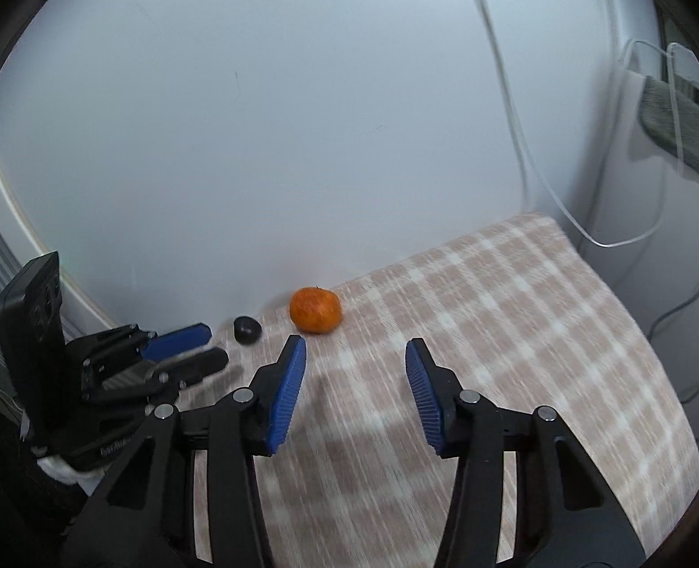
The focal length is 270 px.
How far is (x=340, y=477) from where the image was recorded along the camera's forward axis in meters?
0.132

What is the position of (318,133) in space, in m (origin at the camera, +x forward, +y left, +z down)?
(0.147, 0.019, -0.091)

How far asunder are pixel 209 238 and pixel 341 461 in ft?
0.558

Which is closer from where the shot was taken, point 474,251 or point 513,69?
point 513,69

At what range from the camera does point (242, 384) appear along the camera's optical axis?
0.187 metres

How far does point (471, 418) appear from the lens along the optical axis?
6.8 centimetres

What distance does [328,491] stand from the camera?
5.00 inches

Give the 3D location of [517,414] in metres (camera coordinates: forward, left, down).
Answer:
(0.070, -0.055, 0.043)

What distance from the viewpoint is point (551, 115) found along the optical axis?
0.555 ft

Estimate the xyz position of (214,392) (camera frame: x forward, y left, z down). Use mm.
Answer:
(186, 107, 86)

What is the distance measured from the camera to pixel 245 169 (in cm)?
14.9

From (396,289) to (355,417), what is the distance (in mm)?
106

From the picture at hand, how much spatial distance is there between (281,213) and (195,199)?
2.37 inches

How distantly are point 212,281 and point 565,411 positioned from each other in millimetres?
272

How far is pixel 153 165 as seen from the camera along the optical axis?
0.125 metres

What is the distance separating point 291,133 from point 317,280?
12.1cm

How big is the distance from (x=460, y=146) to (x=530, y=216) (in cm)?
12.8

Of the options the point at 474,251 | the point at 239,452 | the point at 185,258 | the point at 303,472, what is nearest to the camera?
the point at 239,452

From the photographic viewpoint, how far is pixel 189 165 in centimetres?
13.5

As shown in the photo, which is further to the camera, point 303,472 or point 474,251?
point 474,251

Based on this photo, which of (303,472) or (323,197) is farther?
(323,197)

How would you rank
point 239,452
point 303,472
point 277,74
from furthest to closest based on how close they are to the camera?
1. point 303,472
2. point 277,74
3. point 239,452

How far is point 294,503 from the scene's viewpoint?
123mm
